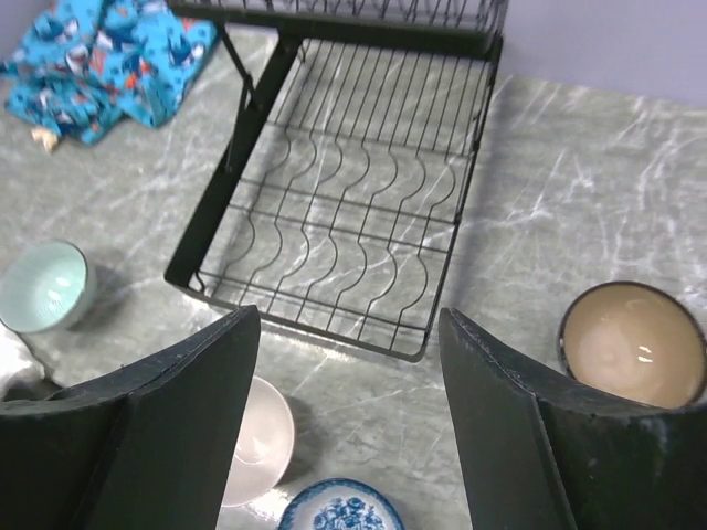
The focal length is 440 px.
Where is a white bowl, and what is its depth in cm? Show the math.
Location: (266, 438)
Edge pixels: (251, 500), (278, 392)
Apparent size = √((278 - 251)² + (500 - 392)²) = 111 px
Real size ≈ 10.5 cm
Distance = focal length × real size / apparent size = 440 × 10.5 / 111 = 41.6 cm
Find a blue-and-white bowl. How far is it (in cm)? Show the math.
Location: (335, 502)
Edge pixels: (289, 504), (390, 504)
Apparent size = 390 - 289 = 101 px
Real size ≈ 8.9 cm
Distance = focal length × real size / apparent size = 440 × 8.9 / 101 = 38.8 cm
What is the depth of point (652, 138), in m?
0.521
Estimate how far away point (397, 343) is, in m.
0.474
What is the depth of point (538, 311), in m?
0.466
